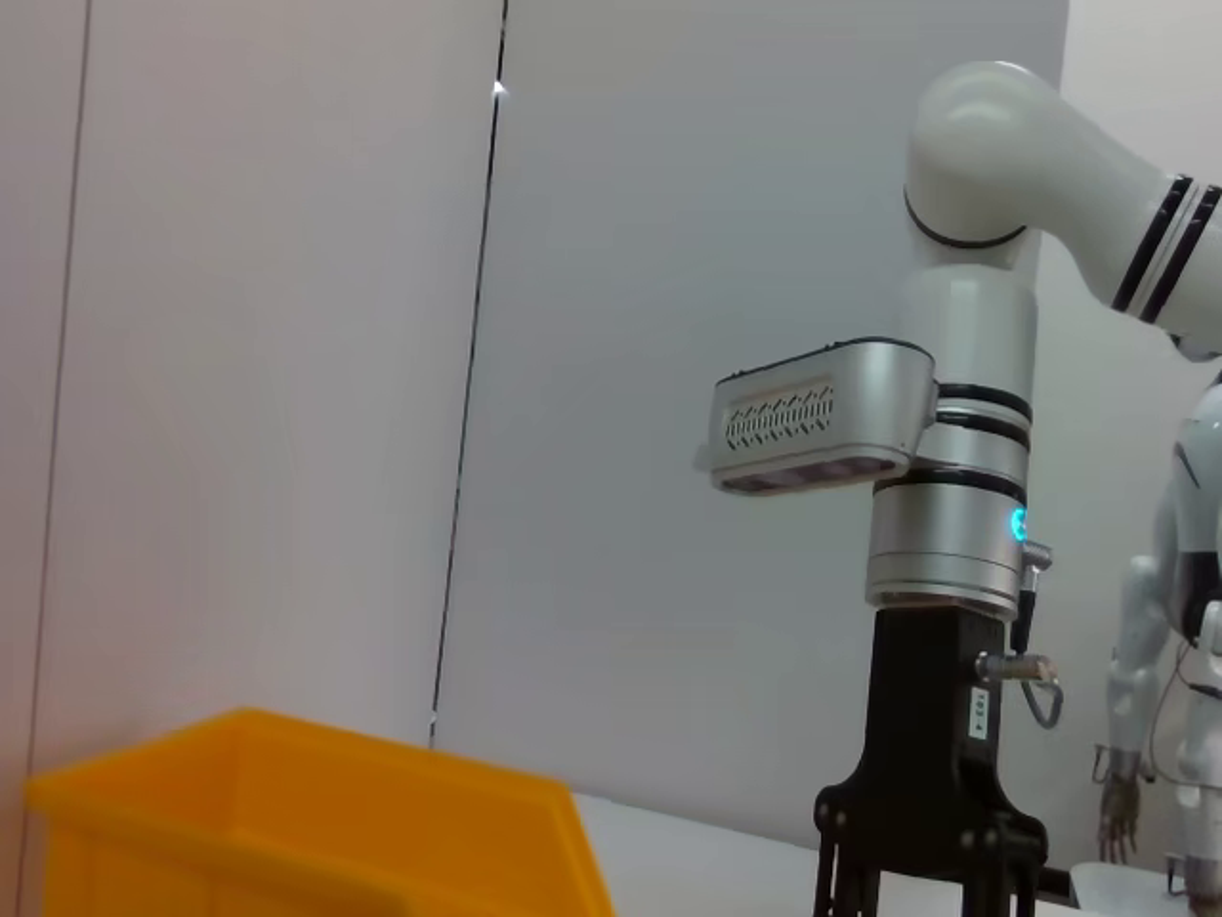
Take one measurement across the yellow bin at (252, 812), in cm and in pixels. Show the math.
True span ≈ 21.9 cm
Opposite edges: (46, 813), (577, 813)
Span in pixels = 577 − 46 = 531 px
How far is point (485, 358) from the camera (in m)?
0.889
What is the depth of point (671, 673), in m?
0.853
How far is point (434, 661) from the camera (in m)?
0.897
